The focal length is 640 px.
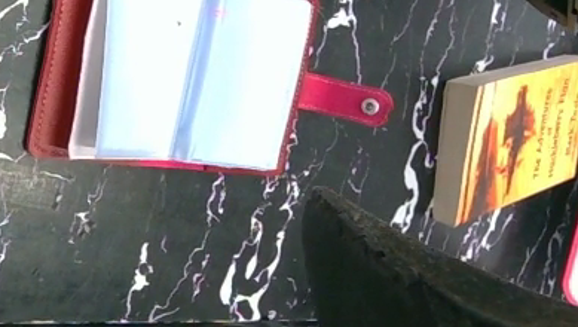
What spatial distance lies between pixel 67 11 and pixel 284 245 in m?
0.21

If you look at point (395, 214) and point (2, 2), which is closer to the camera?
point (2, 2)

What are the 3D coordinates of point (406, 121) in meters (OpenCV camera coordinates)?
(0.077, -0.030, 0.462)

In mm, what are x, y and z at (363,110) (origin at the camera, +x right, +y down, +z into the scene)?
(40, -30, 381)

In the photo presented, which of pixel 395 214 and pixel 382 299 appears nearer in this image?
pixel 382 299

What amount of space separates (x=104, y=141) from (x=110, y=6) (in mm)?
58

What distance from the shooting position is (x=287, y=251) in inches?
16.17

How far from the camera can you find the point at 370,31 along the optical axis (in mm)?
414

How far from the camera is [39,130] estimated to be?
0.27 meters

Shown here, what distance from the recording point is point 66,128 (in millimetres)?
276

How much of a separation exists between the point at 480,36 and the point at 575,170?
0.23 m

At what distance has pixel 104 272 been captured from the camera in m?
0.32

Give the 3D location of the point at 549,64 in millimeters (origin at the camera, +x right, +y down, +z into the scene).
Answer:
(201, -80, 555)

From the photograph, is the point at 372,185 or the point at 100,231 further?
the point at 372,185

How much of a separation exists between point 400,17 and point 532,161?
0.647 feet

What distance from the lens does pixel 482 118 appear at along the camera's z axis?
1.587 ft

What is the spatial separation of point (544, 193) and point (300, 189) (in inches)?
12.47

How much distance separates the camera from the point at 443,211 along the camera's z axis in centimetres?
50.6

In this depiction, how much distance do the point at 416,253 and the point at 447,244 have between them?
448 millimetres

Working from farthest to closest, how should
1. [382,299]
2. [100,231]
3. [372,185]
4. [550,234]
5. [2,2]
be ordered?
1. [550,234]
2. [372,185]
3. [100,231]
4. [2,2]
5. [382,299]

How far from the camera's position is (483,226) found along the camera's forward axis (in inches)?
22.59

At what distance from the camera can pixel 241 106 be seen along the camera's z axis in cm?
33.8

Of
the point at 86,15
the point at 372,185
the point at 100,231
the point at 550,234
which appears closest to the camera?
the point at 86,15
